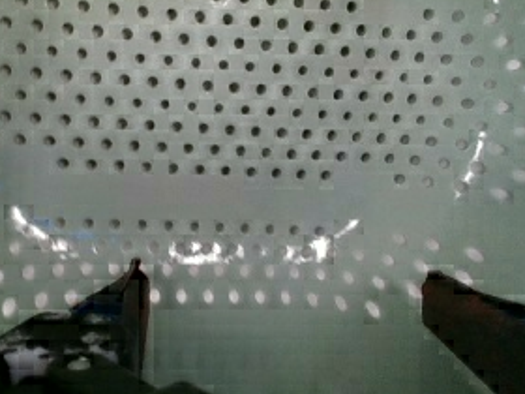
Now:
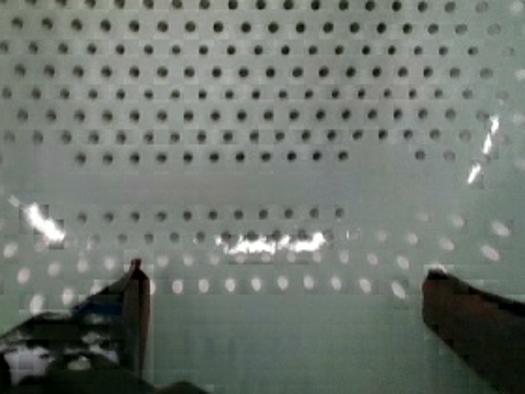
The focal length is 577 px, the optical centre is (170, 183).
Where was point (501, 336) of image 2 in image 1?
on the gripper
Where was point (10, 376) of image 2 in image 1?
on the gripper
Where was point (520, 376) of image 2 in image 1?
on the gripper
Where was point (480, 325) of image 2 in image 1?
on the gripper
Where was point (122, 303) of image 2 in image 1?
on the gripper
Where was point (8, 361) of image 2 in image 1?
on the gripper
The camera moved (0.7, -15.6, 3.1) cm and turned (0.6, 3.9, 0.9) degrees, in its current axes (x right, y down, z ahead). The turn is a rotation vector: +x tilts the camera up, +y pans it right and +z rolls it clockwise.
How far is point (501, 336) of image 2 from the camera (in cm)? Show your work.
In image 1: it moves with the camera, so can't triangulate
Estimated depth ≈ 13.4 cm
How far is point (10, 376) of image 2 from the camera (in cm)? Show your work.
In image 1: it moves with the camera, so can't triangulate
Estimated depth ≈ 10.7 cm
